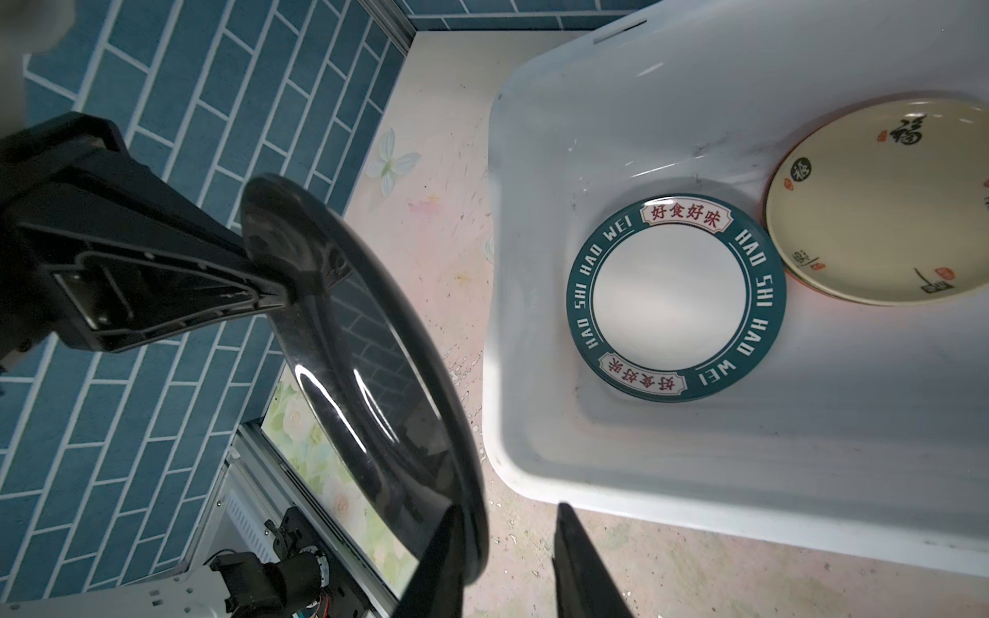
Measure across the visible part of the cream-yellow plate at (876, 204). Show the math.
Actual span ≈ 14.6 cm
Opposite edges: (876, 104), (876, 305)
Span in pixels = 305 - 104 = 201 px
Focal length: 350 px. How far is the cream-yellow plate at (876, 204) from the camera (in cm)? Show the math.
Depth = focal length * actual span / span in pixels = 350 * 14.6 / 201 = 25.4 cm
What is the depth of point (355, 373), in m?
0.149
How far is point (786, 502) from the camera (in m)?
0.180
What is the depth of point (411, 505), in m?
0.139
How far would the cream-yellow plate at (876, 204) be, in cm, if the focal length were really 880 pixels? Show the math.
Depth = focal length * actual span / span in pixels = 880 * 14.6 / 201 = 63.9 cm
